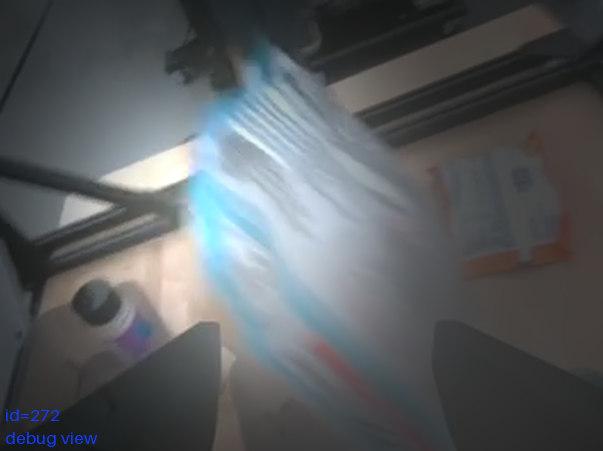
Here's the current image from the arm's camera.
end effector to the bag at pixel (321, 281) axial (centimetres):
2.4
